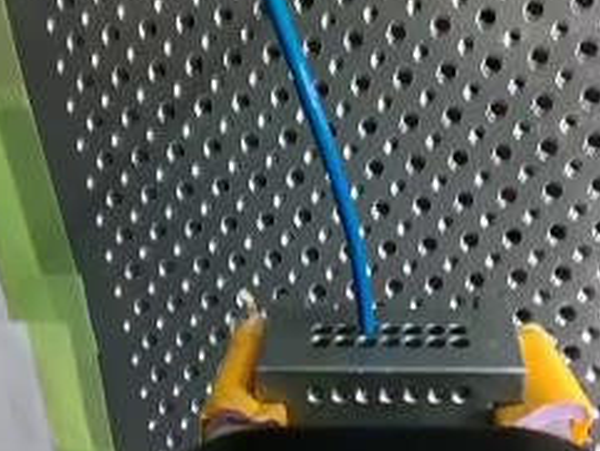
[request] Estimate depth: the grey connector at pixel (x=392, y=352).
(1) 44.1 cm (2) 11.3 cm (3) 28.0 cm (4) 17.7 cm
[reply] (2) 11.3 cm
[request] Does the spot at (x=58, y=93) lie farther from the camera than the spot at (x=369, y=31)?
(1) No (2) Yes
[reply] (2) Yes
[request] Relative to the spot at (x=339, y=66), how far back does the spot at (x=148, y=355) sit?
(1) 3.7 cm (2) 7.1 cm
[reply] (2) 7.1 cm
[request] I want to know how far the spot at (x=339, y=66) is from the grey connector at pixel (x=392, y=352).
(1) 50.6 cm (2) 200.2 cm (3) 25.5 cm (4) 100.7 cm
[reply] (3) 25.5 cm
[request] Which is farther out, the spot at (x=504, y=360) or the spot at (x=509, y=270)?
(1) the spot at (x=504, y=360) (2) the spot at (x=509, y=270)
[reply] (2) the spot at (x=509, y=270)
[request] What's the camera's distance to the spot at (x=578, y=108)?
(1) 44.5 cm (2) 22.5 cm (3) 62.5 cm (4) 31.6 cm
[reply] (4) 31.6 cm
